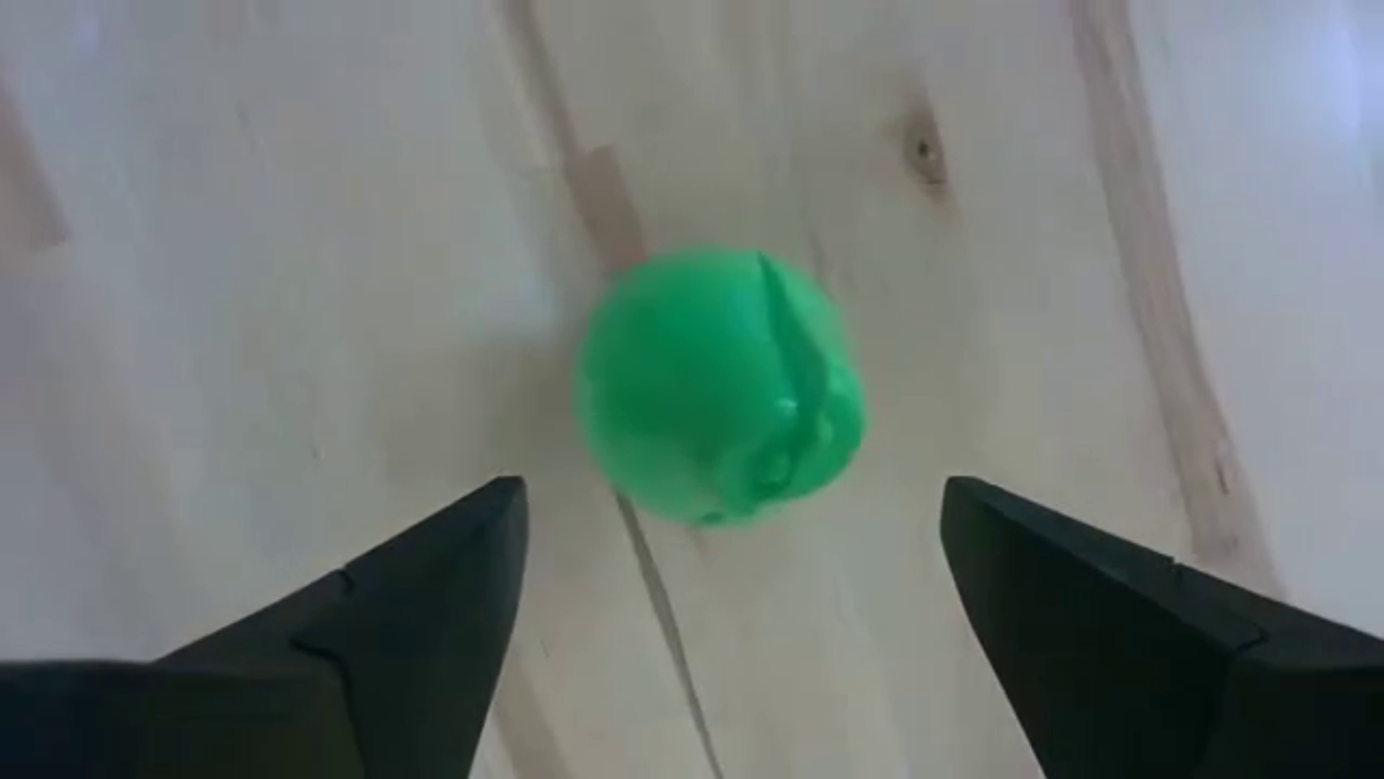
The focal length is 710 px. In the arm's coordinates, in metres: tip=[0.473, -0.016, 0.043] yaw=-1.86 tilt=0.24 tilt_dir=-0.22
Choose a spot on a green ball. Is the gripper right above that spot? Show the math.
Green ball: at (719, 381)
Spot straight below the gripper: (758, 510)
Offset right in the image: about -0.006 m
Offset up in the image: about 0.020 m
Image right, in the arm's axes = (cos(yaw), sin(yaw)) = (cos(-1.86), sin(-1.86)) = (-0.285, -0.958)
Image up, in the arm's axes = (-sin(yaw), cos(yaw)) = (0.958, -0.285)
Move = offset right * image right + offset up * image up = -0.006 * (-0.285, -0.958) + 0.020 * (0.958, -0.285) = (0.021, 0.000) m
Goal = tip + move = (0.473, -0.016) + (0.021, 0.000) = (0.494, -0.016) m
Distance to move = sqrt(0.021^2 + 0.000^2) = 0.021 m
Lined up (within 0.02 m)? 0.021 >= 0.02, so no
